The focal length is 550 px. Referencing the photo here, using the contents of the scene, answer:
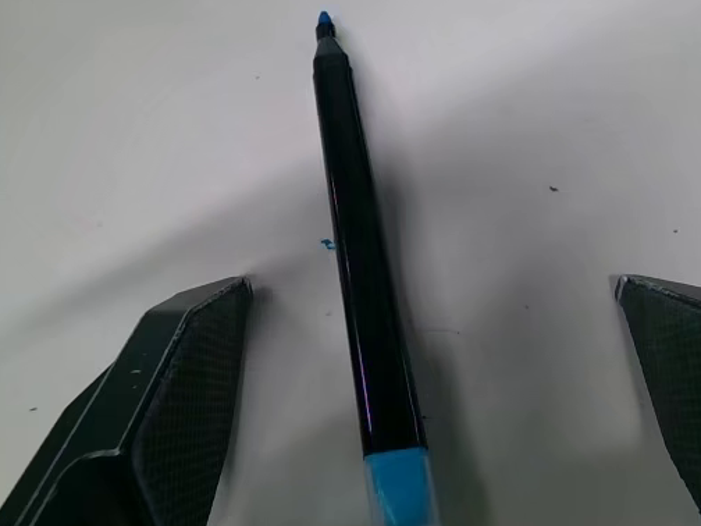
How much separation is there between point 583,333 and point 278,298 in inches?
2.40

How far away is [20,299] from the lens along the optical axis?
0.116 metres

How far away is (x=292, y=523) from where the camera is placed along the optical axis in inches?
3.76

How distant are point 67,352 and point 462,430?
79mm

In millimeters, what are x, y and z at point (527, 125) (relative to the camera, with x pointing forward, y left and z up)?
(128, -41, 32)

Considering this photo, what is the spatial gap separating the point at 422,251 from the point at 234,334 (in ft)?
0.137

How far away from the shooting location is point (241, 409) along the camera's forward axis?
10.3 cm

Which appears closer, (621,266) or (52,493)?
(52,493)

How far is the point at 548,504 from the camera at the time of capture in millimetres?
94

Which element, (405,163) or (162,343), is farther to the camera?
(405,163)

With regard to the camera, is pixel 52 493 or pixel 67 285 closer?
pixel 52 493

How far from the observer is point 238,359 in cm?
10.3

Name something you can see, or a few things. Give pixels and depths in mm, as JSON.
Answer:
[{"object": "marker", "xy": [365, 315], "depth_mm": 102}]

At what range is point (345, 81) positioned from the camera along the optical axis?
0.125 meters

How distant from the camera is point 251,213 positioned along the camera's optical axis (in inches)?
4.71

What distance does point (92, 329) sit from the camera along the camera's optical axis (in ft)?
0.368

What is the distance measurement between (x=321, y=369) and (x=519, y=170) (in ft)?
0.204

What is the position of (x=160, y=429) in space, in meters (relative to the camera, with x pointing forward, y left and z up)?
(0.064, 0.022, -0.020)
